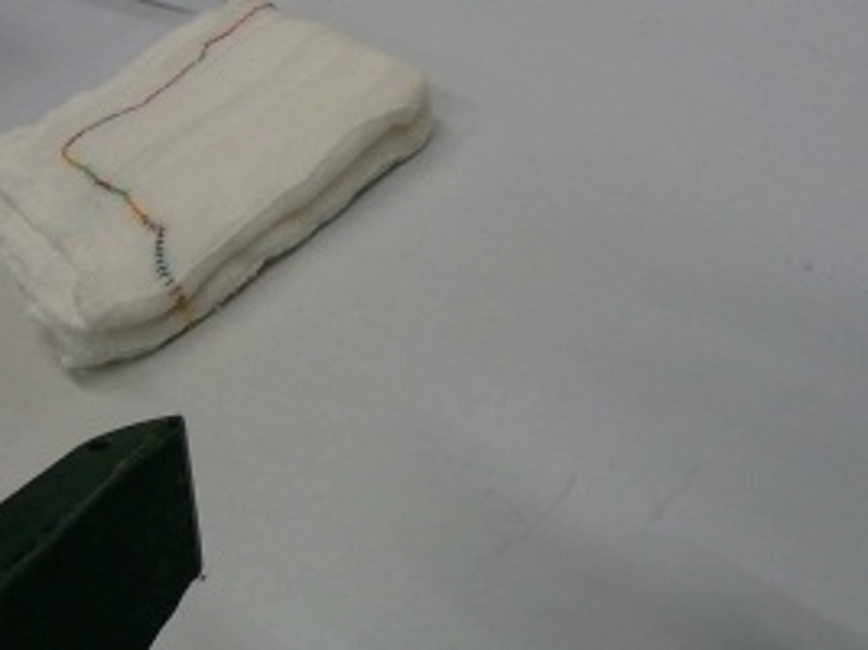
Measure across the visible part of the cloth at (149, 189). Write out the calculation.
Physical size ≈ 13.2 cm
Endpoints: (19, 281), (356, 44)
Apparent size = √((356 − 19)² + (281 − 44)²) = 412 px
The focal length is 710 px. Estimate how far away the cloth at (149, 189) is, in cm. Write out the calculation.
Depth = focal length × physical size ÷ apparent size = 710 × 13.2 ÷ 412 = 22.7 cm
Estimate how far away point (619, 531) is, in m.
0.14
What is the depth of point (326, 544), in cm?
14.9
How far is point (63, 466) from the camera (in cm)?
7.8
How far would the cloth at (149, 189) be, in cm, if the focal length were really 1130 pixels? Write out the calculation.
Depth = focal length × physical size ÷ apparent size = 1130 × 13.2 ÷ 412 = 36.2 cm
